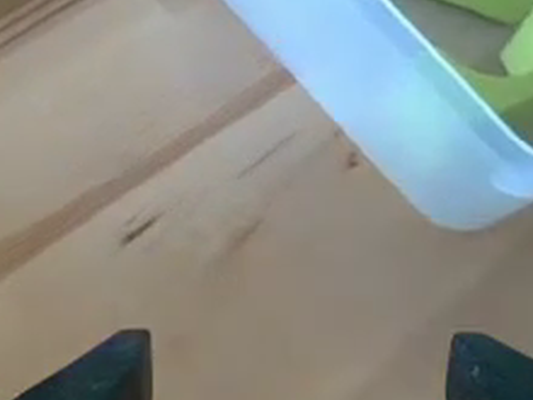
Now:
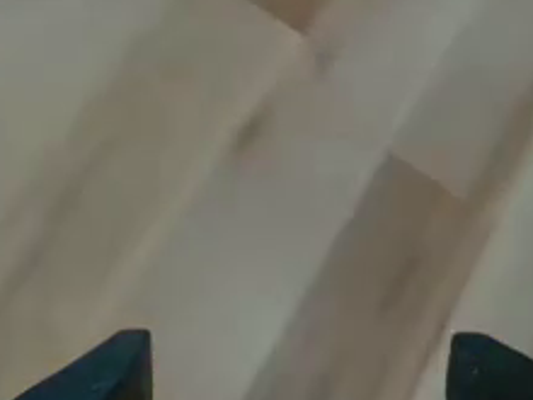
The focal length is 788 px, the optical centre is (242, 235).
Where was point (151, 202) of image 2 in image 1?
out of view
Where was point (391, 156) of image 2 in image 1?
out of view
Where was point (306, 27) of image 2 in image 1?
out of view
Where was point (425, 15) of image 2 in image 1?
out of view
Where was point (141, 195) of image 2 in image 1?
out of view
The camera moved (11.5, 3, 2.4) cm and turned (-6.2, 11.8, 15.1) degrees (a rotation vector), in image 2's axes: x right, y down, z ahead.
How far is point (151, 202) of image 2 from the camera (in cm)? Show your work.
Same point in image 1: out of view, so can't triangulate
Estimated depth: about 23.4 cm
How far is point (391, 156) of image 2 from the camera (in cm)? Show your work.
Same point in image 1: out of view, so can't triangulate
Estimated depth: about 26.0 cm
